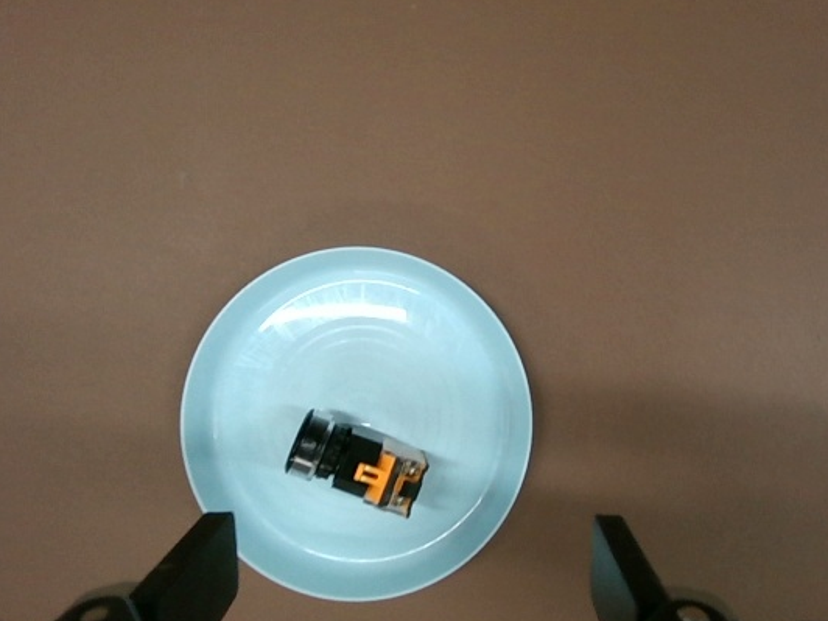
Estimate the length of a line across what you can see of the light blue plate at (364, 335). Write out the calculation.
Actual size: about 18.5 cm
Edges: (249, 285), (466, 561)
Size in pixels = sqrt((466 - 249)^2 + (561 - 285)^2) = 351 px
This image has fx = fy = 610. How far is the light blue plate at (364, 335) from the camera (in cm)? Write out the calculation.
Distance from the camera = focal length * actual size / size in pixels = 610 * 18.5 / 351 = 32.2 cm
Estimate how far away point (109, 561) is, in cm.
33.3
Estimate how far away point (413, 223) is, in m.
0.339
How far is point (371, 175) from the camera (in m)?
0.341
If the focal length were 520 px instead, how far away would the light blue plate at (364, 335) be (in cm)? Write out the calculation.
Distance from the camera = focal length * actual size / size in pixels = 520 * 18.5 / 351 = 27.4 cm
